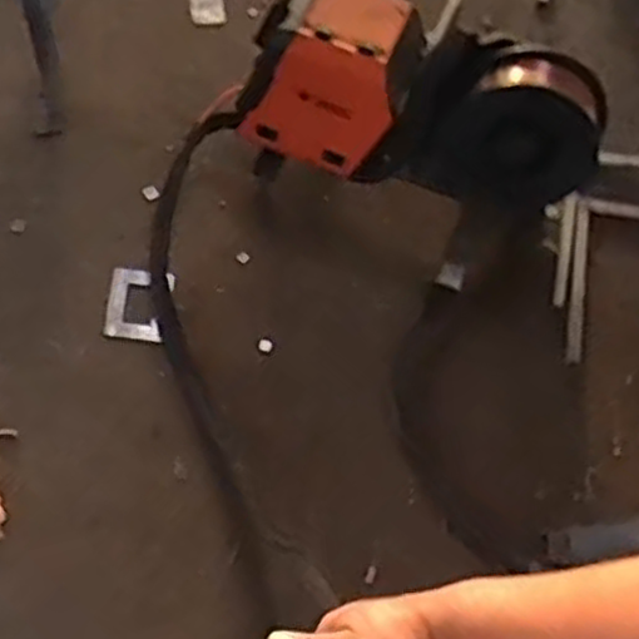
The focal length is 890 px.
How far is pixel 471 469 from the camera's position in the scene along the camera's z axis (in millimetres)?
1609

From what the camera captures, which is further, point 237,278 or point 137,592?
point 237,278

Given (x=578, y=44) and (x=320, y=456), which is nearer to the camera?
(x=320, y=456)

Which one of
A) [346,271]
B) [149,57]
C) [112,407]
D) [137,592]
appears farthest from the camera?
[149,57]

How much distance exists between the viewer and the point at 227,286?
66.20 inches

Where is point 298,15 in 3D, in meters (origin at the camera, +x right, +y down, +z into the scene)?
(-0.045, -0.506, 1.565)

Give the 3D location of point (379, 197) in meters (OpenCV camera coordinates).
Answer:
(0.100, -0.223, 1.734)

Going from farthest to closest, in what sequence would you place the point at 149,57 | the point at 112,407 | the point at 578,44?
the point at 578,44 → the point at 149,57 → the point at 112,407

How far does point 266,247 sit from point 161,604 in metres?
0.697

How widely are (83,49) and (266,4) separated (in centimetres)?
40.0

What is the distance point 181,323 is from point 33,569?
1.717ft

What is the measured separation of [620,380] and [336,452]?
1.796ft

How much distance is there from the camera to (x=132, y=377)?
158.5cm

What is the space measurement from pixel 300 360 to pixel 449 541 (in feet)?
1.345

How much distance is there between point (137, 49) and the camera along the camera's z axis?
191.0cm

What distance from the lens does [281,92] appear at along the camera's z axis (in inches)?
64.57

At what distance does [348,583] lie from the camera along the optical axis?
151.1cm

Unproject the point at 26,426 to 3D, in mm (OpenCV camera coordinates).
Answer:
(-514, 187, 1489)

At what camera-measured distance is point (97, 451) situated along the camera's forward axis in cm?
149.5

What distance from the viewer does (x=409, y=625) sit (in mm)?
624

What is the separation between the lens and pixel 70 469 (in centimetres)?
146.7

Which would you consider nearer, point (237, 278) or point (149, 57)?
point (237, 278)

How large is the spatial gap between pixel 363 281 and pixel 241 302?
229 millimetres
